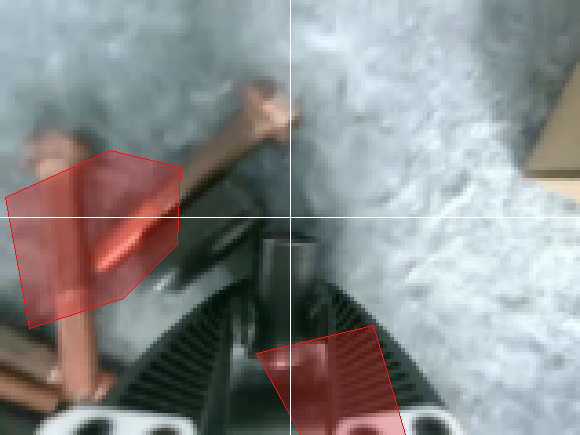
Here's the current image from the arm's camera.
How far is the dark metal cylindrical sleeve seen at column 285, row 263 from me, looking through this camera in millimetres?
109 millimeters

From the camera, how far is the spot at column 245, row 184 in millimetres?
120 millimeters

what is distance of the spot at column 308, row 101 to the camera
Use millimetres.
122 millimeters

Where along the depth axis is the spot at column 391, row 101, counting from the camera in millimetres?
121 millimeters

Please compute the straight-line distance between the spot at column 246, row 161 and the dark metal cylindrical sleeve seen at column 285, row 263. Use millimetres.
35 millimeters

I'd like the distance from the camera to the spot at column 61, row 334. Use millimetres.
123 millimeters

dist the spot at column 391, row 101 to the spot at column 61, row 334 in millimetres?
121 millimeters

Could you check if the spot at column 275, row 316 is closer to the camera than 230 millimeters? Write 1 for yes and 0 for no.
1

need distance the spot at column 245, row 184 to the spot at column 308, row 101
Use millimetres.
31 millimeters

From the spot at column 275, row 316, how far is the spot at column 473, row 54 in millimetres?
93 millimeters

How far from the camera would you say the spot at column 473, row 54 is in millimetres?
118 millimeters

